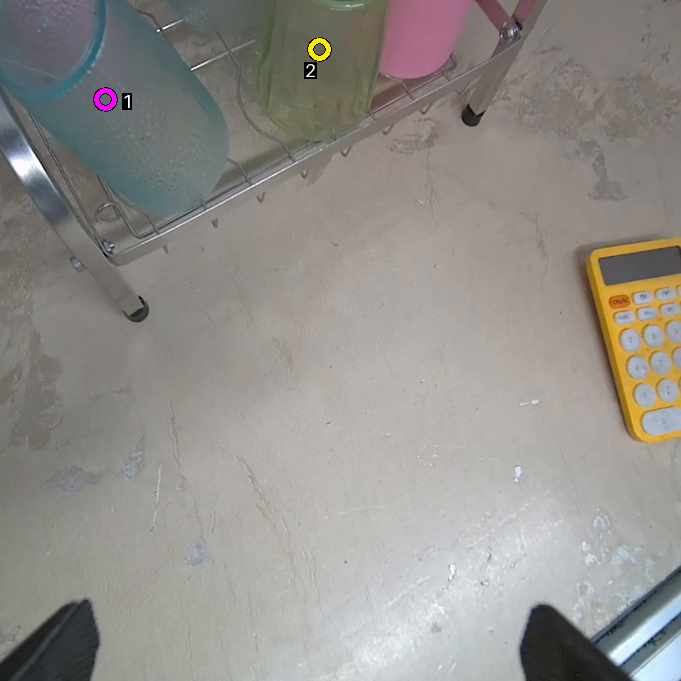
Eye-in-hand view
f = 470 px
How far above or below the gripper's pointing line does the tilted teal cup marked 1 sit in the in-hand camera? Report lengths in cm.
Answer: up by 9.3 centimeters
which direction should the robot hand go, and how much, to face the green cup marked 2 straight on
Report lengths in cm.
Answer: right by 1.2 centimeters, up by 11.8 centimeters
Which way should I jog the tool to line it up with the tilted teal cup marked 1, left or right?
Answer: left
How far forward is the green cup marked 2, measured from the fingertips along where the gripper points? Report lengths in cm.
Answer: 23.7 centimeters
